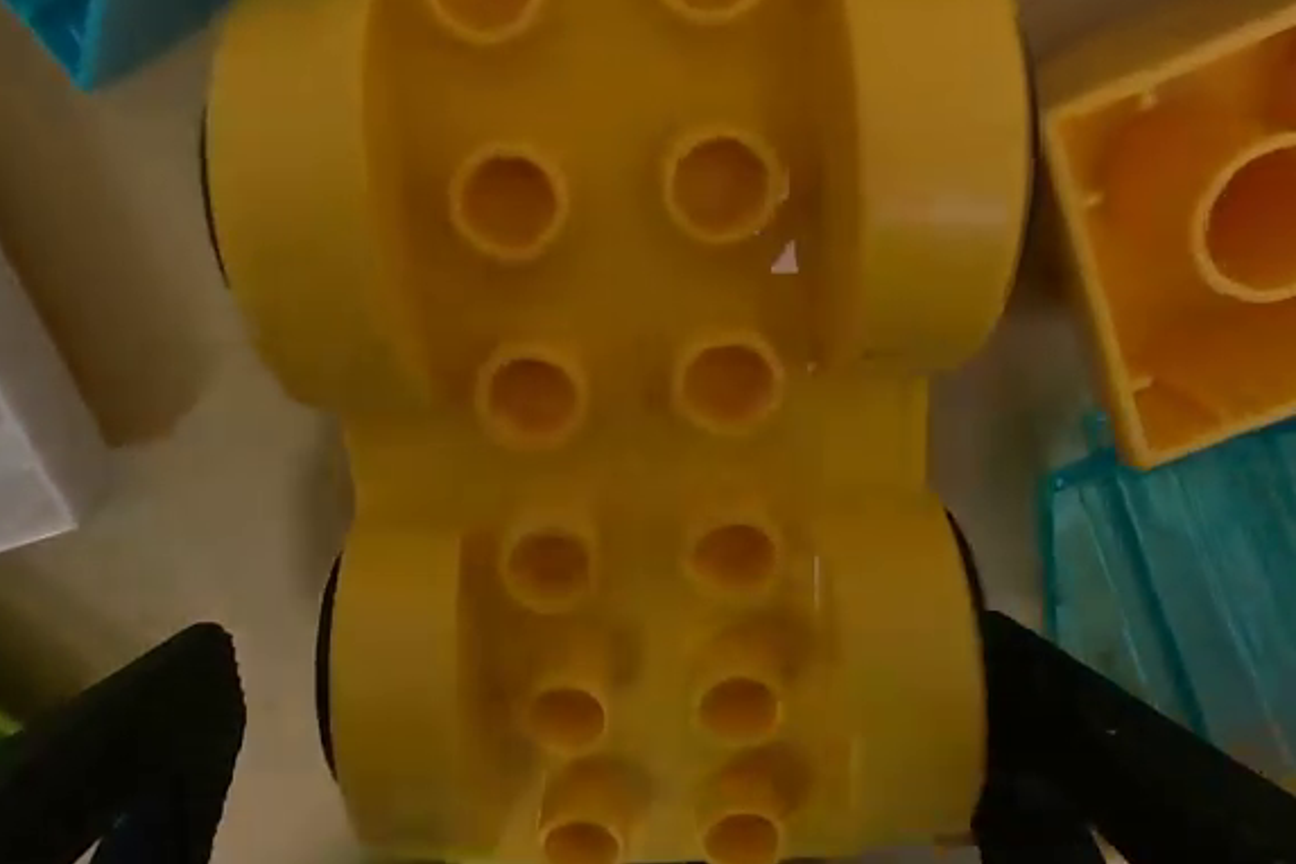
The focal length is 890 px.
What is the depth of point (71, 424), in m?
0.095
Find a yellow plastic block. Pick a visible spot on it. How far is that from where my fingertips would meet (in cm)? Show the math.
Where the fingertips would meet: at (596, 668), depth ≈ 9.5 cm
Yellow plastic block: at (534, 111), depth ≈ 6.8 cm
Forward = object depth - fingertip depth = 6.8 - 9.5 = -2.7 cm
Right of the fingertips ≈ -0.5 cm
Down from the fingertips ≈ -5.3 cm
Total distance = √(forward² + right² + down²) = √((-2.7)² + (-0.5)² + (-5.3)²) = 6.0 cm
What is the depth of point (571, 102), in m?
0.068
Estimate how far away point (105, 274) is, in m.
0.097
